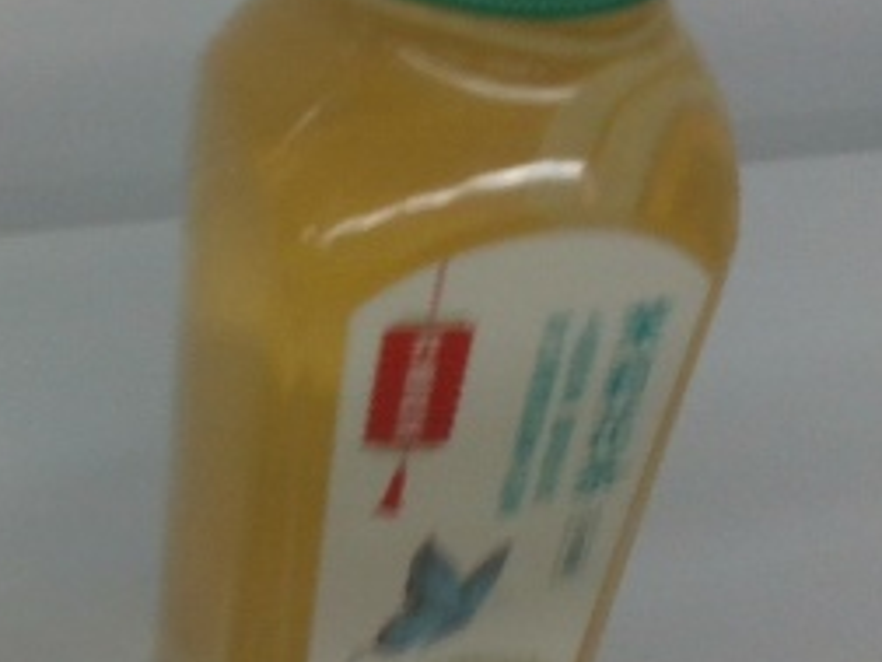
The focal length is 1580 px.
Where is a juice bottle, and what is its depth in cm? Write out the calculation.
Pixel: (456, 443)
Edges: (188, 327), (694, 361)
Apparent size = √((694 − 188)² + (361 − 327)²) = 507 px
True size ≈ 6.2 cm
Distance from the camera = focal length × true size / apparent size = 1580 × 6.2 / 507 = 19.3 cm
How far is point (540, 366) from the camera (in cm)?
17.8
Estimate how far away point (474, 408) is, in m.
0.18
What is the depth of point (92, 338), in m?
0.36
